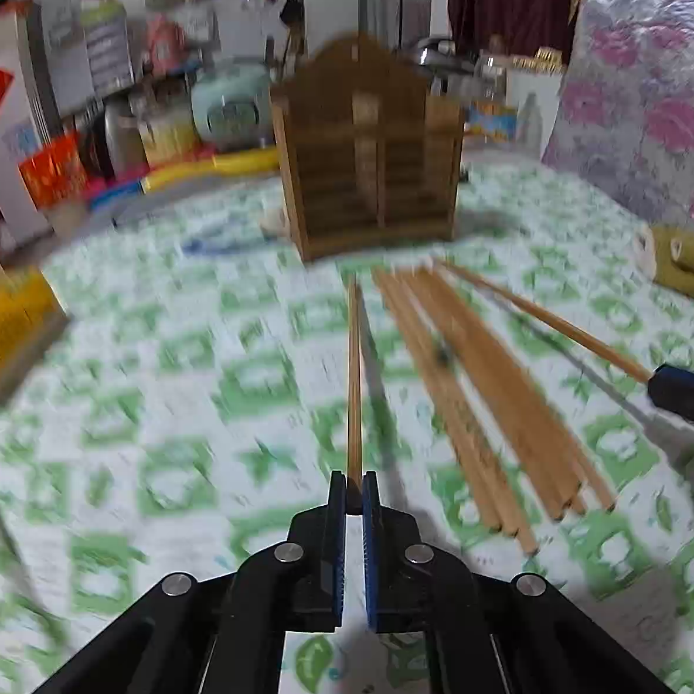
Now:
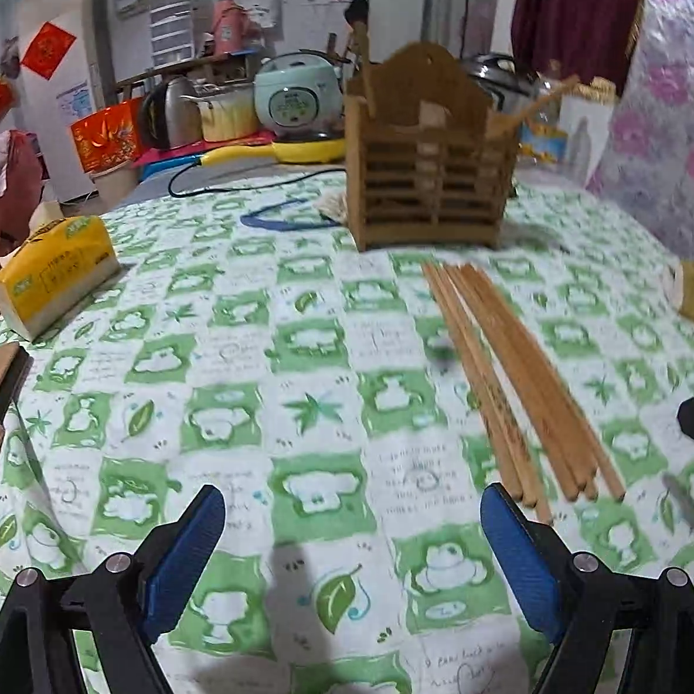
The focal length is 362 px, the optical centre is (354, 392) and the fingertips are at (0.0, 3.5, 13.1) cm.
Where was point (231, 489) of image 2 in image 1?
[193, 556]
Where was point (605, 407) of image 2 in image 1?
[586, 406]
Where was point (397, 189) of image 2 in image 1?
[336, 194]
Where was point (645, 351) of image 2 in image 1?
[624, 333]
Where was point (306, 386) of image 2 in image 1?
[257, 433]
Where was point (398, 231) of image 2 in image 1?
[343, 238]
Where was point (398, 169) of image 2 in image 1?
[335, 172]
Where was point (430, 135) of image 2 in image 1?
[366, 131]
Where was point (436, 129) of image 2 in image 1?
[372, 124]
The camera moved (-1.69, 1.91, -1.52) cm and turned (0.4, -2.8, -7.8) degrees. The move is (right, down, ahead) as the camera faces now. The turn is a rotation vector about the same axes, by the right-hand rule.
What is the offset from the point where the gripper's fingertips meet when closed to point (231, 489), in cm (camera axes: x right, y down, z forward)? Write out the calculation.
In image 1: (193, 556)
Lens distortion: too large to triangulate
Estimated depth: about 15.4 cm
Right of the camera: about -5.6 cm
Down from the camera: about 4.4 cm
Offset = (right, down, depth) - fingertips = (-5.6, 4.4, 15.4) - (0.0, 3.5, 13.1) = (-5.6, 0.9, 2.3) cm
Between the fingers? no
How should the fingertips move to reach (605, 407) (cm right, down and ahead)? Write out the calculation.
In image 1: (586, 406)
Lens distortion: too large to triangulate
Estimated depth: about 19.1 cm
Right of the camera: about 16.1 cm
Down from the camera: about 1.0 cm
Offset = (right, down, depth) - fingertips = (16.1, 1.0, 19.1) - (0.0, 3.5, 13.1) = (16.1, -2.5, 6.0) cm
Between the fingers? no
